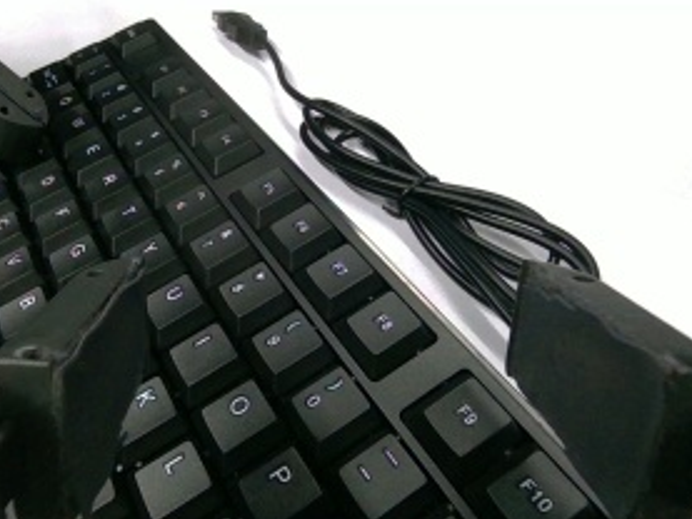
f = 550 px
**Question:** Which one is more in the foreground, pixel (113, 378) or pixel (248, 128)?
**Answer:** Pixel (113, 378).

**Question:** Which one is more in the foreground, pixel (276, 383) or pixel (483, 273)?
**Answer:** Pixel (276, 383).

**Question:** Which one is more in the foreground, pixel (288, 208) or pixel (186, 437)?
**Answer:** Pixel (186, 437).

